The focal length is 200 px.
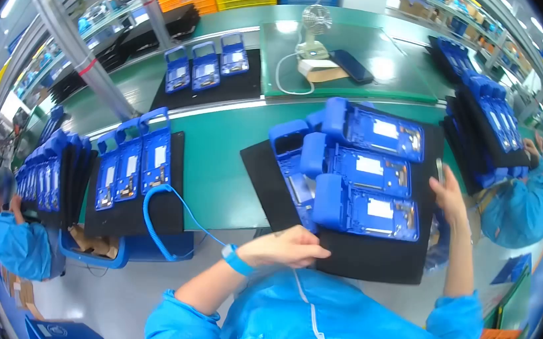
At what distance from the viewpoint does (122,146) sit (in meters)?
0.451

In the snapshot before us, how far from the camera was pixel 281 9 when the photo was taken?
150.2 cm

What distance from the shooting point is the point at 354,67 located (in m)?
0.513

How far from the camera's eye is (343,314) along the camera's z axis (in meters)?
0.257

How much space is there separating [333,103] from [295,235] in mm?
238

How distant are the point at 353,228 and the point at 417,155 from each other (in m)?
0.213

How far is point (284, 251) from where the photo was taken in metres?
0.259

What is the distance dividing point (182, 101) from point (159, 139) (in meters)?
0.142

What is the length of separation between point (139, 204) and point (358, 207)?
0.465 m

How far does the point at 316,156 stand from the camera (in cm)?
32.7

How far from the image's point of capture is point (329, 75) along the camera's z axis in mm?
526

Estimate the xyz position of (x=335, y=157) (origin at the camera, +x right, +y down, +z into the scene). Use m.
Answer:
(0.118, -0.022, 0.365)

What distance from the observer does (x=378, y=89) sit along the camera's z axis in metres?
0.513

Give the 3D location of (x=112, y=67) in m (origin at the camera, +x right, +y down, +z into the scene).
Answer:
(-0.862, -0.571, 0.751)

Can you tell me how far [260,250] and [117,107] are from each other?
537 mm

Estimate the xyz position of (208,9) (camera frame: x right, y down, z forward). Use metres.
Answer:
(-0.485, -1.274, 1.182)

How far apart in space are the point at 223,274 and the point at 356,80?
569mm

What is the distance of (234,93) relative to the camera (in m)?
0.526
